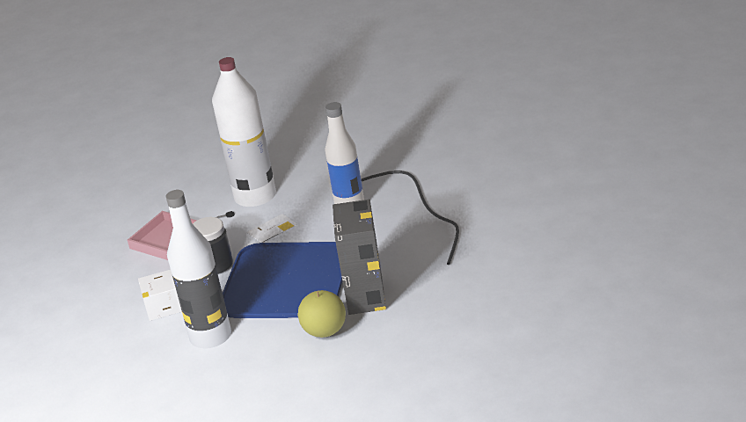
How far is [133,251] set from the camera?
2606 millimetres

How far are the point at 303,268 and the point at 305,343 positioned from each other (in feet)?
0.711

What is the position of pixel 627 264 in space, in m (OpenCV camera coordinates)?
(0.456, 0.095, 2.371)

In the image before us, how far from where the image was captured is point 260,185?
266.4 centimetres

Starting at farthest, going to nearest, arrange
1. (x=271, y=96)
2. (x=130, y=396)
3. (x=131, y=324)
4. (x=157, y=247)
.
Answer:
(x=271, y=96)
(x=157, y=247)
(x=131, y=324)
(x=130, y=396)

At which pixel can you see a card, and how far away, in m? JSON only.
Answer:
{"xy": [272, 228], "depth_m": 2.611}

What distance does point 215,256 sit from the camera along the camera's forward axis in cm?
247.7

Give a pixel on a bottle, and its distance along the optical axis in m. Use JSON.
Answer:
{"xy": [243, 137], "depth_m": 2.596}

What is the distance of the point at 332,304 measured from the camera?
2.272m

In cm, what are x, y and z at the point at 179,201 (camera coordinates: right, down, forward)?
(-32.0, -1.5, 218.3)

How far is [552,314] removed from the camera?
2.282 m

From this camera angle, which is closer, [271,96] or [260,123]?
[260,123]

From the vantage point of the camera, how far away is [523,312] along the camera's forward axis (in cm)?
229.6

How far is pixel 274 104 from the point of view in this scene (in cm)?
303.0

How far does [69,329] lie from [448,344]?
27.79 inches

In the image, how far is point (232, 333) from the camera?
92.59 inches

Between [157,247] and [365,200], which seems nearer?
[365,200]

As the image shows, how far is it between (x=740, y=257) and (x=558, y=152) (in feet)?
1.622

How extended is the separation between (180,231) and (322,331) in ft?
0.973
